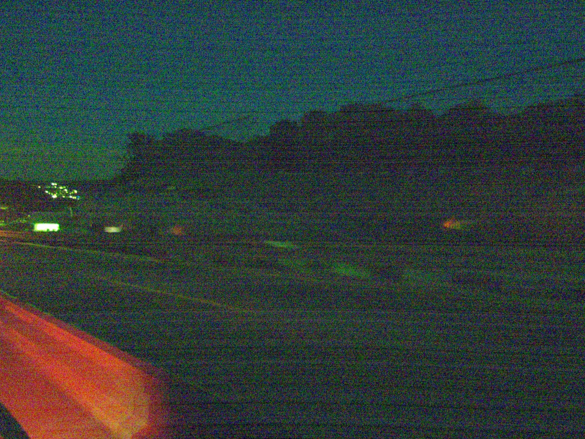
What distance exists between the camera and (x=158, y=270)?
11663 millimetres

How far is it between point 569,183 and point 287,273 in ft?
219

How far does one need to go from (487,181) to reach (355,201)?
24.3 metres

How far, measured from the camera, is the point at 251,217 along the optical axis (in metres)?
77.5

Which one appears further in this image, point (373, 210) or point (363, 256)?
point (373, 210)

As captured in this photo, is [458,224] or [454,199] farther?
[454,199]

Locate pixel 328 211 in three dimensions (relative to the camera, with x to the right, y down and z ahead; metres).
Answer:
(7.33, -1.70, 76.08)

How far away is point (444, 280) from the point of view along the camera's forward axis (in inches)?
335

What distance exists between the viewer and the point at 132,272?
434 inches

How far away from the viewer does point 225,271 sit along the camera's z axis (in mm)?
11356

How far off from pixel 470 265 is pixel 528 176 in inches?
2716

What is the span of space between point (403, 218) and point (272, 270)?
5648cm

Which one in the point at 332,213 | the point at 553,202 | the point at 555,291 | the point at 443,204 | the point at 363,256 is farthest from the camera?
the point at 332,213

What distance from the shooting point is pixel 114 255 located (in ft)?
56.6

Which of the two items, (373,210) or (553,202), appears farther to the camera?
(373,210)

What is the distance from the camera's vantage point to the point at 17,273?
11.1 meters

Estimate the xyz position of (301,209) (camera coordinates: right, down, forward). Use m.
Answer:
(2.02, -2.20, 79.67)

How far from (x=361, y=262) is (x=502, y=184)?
68.0 meters

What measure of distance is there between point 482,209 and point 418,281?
187ft

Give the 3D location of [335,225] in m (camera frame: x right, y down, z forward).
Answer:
(7.77, 1.10, 66.58)

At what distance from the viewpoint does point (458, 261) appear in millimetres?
7617

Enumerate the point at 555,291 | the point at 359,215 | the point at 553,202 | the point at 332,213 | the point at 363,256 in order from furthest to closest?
the point at 332,213
the point at 359,215
the point at 553,202
the point at 363,256
the point at 555,291

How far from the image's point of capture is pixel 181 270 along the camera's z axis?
1154 centimetres
